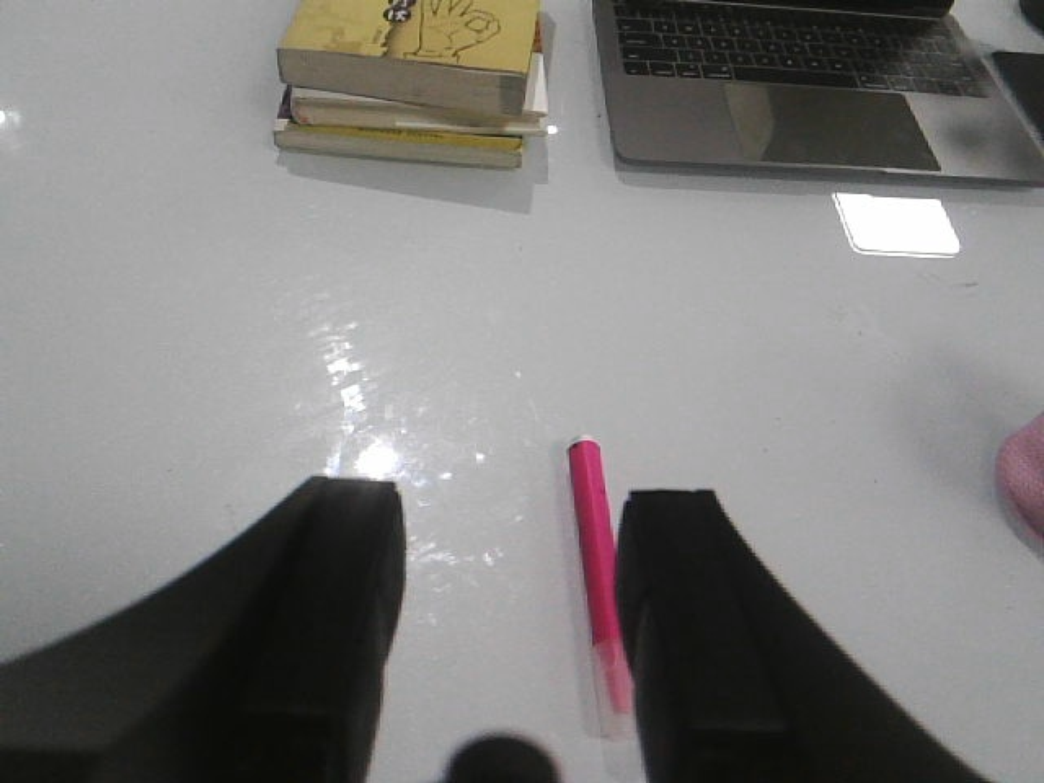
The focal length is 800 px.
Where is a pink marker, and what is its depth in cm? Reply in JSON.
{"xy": [614, 685], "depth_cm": 32.4}
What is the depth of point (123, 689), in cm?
6.6
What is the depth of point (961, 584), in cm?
37.0
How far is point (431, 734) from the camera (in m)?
0.308
